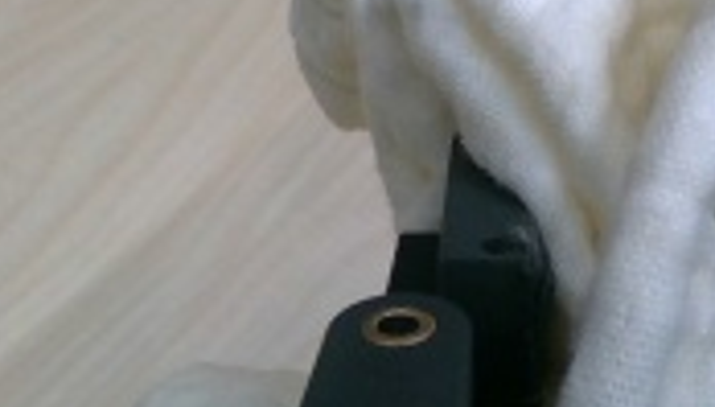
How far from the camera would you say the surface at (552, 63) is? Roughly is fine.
9 cm.

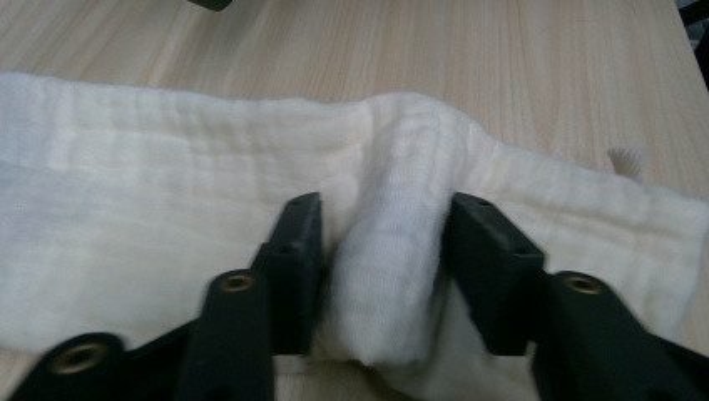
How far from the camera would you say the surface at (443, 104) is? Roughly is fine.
11 cm.

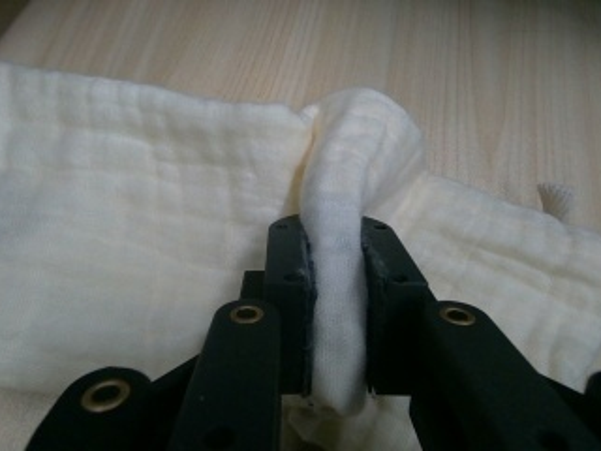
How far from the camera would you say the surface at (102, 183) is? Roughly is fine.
12 cm.

